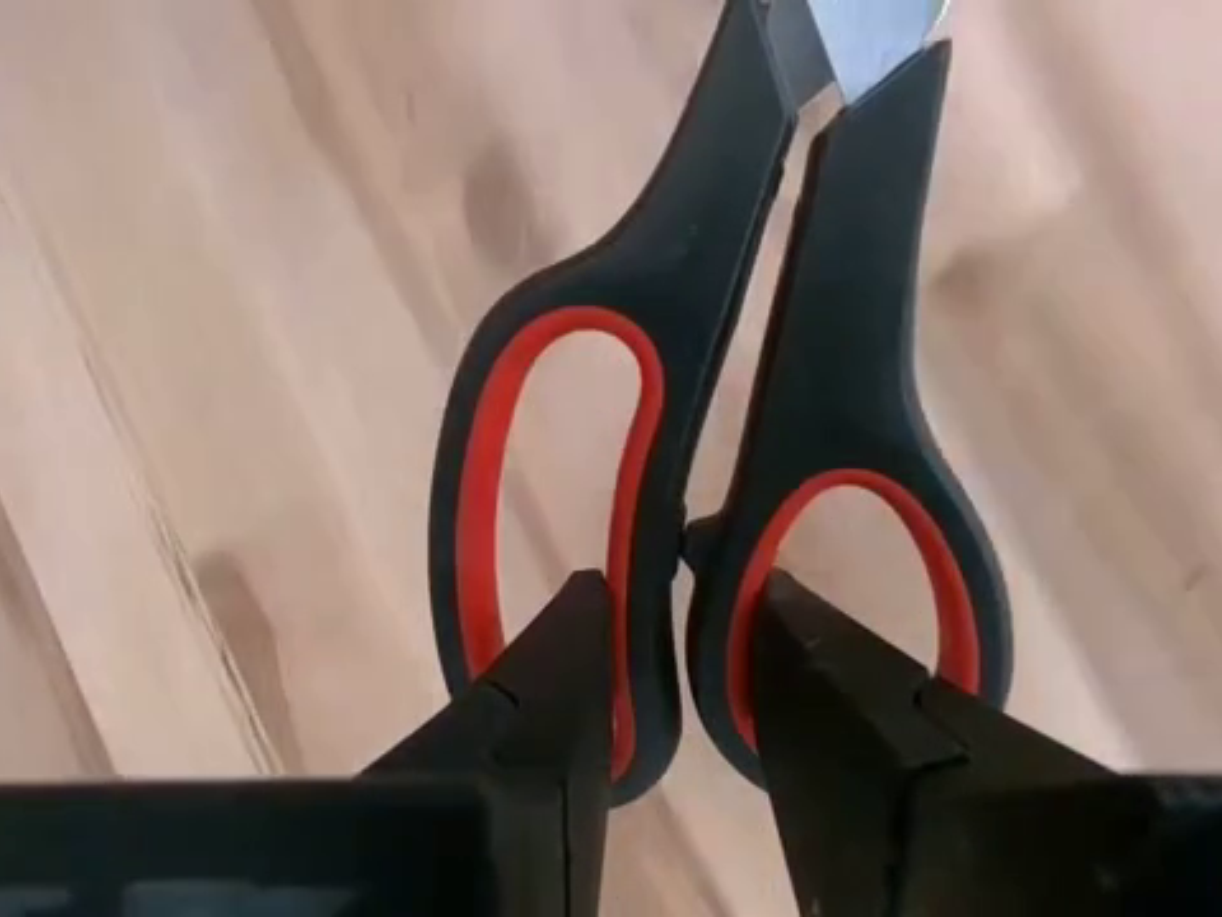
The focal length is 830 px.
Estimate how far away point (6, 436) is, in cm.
21.5
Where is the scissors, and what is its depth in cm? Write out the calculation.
Location: (650, 289)
Endpoints: (670, 140), (736, 768)
Size in the image = sqrt((736 - 670)^2 + (768 - 140)^2) = 631 px
True size: about 7.5 cm
Depth = focal length * true size / size in the image = 830 * 7.5 / 631 = 9.9 cm
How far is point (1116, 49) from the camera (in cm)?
16.3
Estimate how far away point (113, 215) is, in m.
0.209
